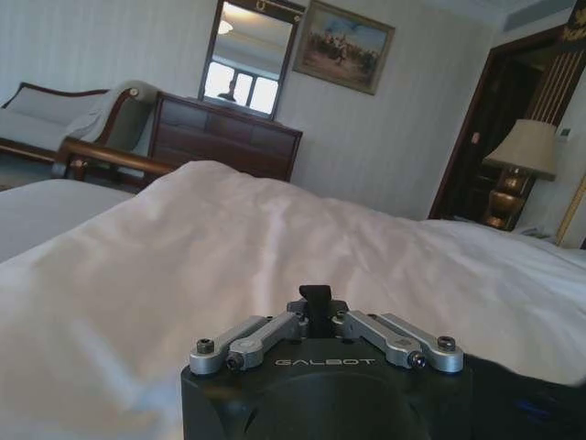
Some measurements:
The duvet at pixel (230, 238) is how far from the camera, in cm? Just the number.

63.3

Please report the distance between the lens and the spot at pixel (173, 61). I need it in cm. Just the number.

310.4

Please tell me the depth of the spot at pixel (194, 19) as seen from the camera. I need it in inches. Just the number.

119.5

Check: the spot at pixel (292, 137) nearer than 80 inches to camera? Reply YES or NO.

NO

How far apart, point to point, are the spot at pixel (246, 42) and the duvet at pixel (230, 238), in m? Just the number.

2.962

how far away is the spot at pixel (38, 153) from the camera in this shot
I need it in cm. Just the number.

250.0

